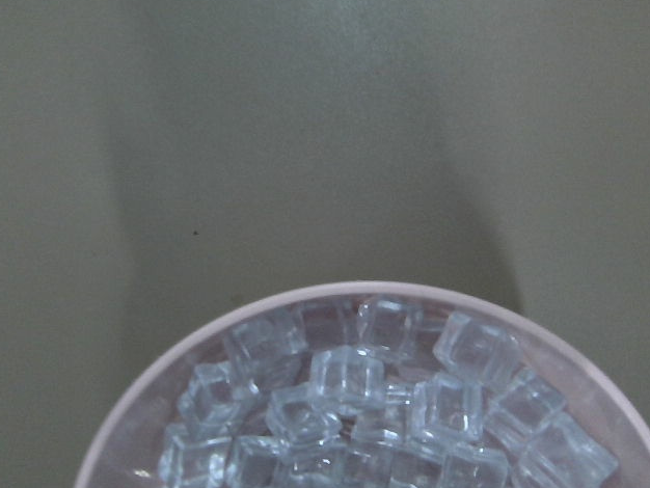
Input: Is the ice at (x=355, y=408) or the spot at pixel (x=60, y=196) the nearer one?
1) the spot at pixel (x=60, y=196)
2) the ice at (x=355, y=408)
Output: 2) the ice at (x=355, y=408)
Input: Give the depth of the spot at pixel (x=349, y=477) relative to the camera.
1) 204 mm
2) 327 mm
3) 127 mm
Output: 1) 204 mm
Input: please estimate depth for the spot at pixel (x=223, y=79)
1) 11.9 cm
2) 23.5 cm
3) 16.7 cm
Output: 2) 23.5 cm
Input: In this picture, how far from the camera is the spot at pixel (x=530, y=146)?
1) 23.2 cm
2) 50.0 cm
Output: 1) 23.2 cm
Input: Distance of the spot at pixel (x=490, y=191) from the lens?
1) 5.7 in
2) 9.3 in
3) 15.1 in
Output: 2) 9.3 in
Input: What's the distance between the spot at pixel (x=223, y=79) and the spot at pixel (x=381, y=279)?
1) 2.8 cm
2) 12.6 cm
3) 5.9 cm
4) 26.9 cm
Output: 2) 12.6 cm
